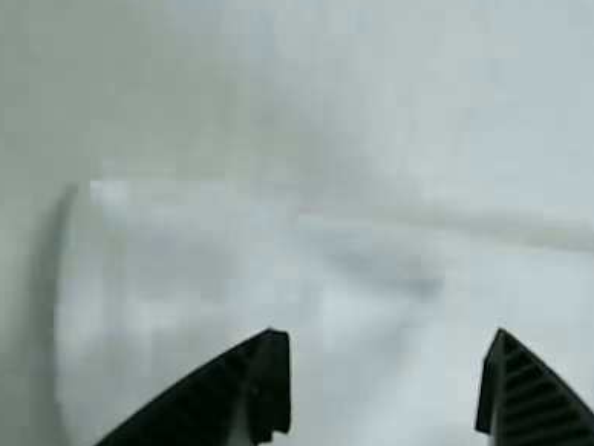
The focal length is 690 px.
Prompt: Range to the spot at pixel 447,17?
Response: The spot at pixel 447,17 has a depth from the camera of 13.8 cm.

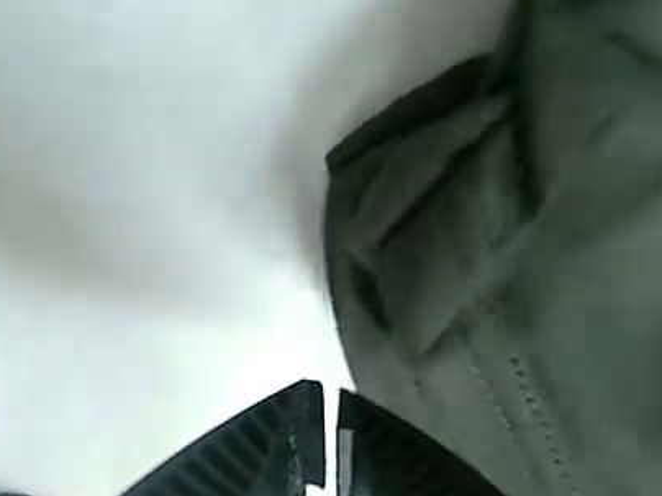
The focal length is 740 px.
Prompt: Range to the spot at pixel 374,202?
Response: The spot at pixel 374,202 has a depth from the camera of 12.5 cm.

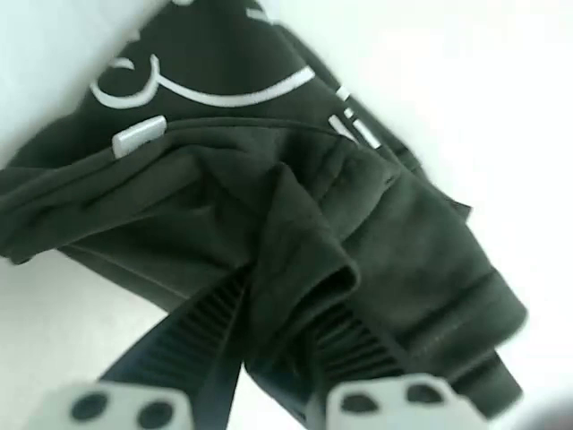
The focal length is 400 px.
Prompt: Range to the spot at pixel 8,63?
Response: The spot at pixel 8,63 has a depth from the camera of 14.8 cm.

